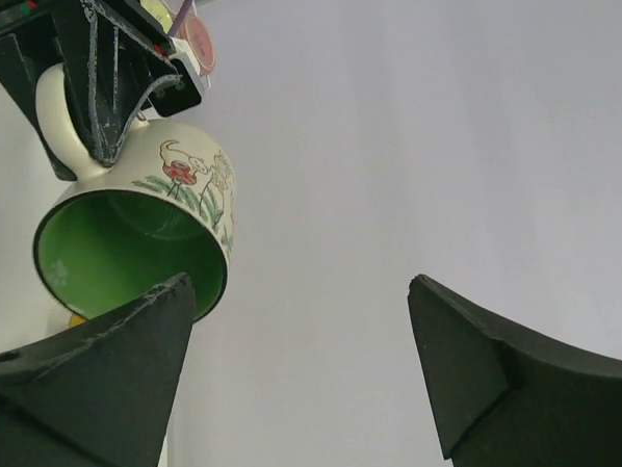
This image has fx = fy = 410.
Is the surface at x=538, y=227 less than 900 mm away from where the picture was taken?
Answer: Yes.
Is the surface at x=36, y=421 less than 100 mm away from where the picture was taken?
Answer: Yes.
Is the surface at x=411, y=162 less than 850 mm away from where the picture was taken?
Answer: Yes.
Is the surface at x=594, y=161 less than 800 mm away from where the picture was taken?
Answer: Yes.
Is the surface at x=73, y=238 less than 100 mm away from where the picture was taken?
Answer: No.
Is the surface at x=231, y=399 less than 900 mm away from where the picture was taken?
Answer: Yes.
